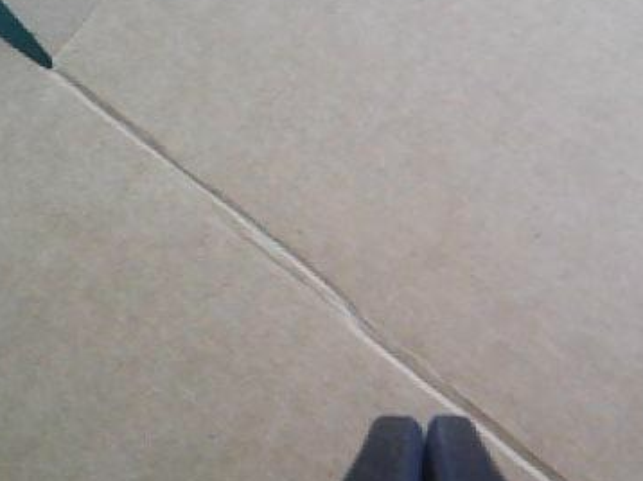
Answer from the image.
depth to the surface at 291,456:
0.22 meters
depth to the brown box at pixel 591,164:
0.23 meters
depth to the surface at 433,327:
0.22 meters
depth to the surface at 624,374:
0.21 meters
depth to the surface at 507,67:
0.24 meters
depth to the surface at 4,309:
0.25 meters
